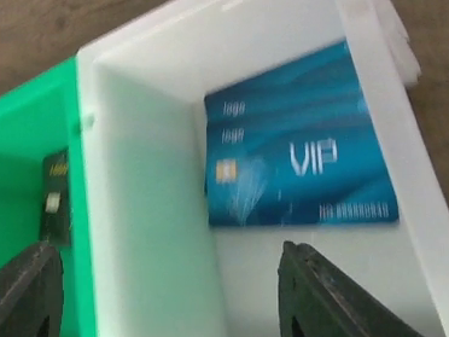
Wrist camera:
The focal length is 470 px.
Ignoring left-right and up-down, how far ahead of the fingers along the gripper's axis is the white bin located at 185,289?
0.077 metres

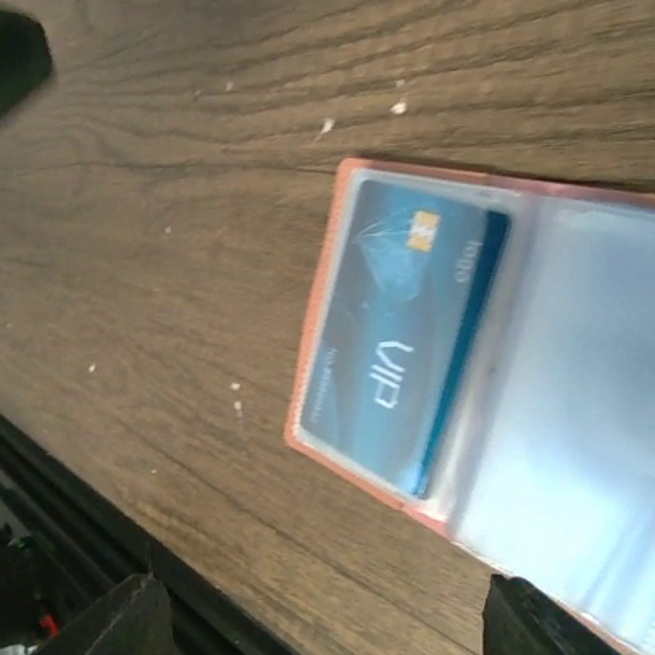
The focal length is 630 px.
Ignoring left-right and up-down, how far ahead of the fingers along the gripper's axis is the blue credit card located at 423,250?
0.111 metres

